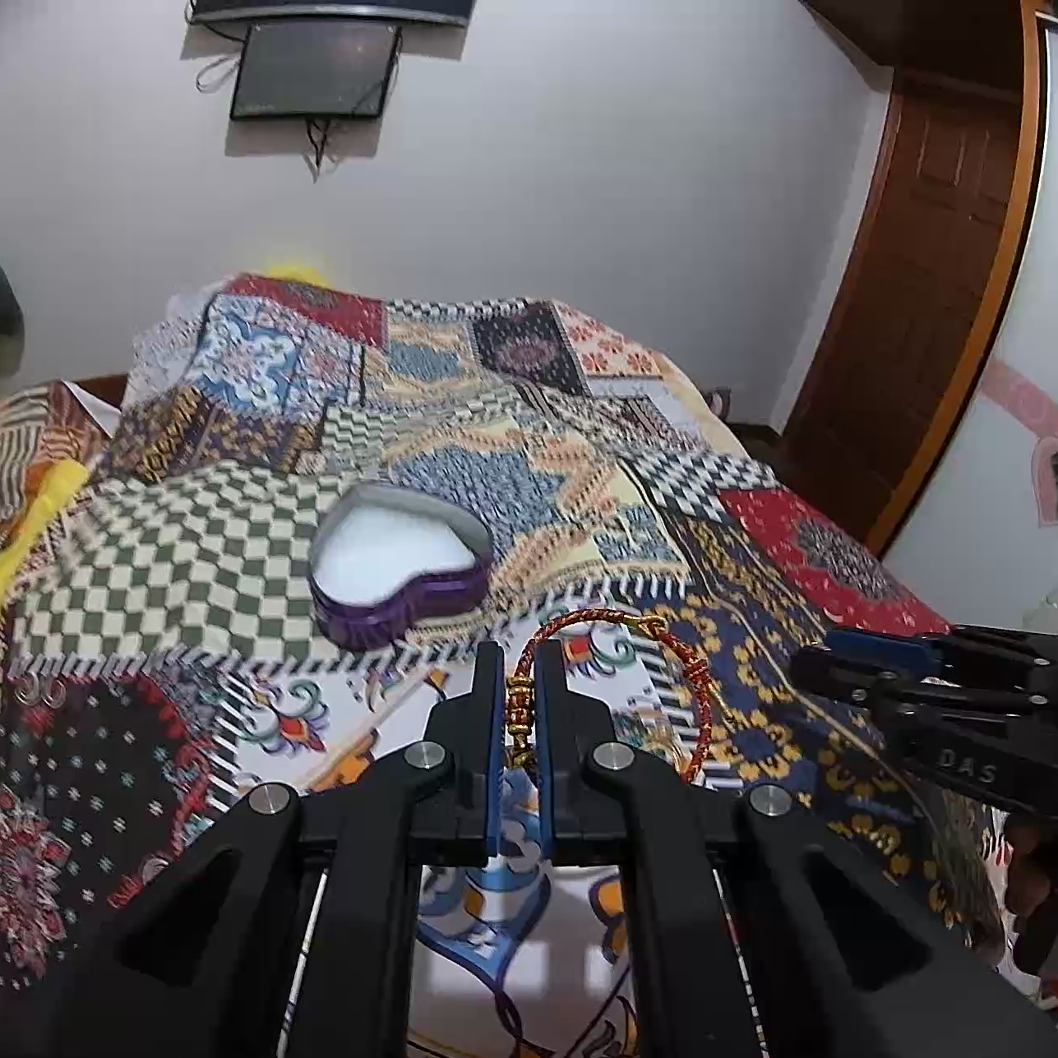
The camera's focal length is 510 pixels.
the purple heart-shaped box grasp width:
0.097 metres
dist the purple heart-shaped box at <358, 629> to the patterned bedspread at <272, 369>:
0.380 metres
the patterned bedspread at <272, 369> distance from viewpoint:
0.479 metres
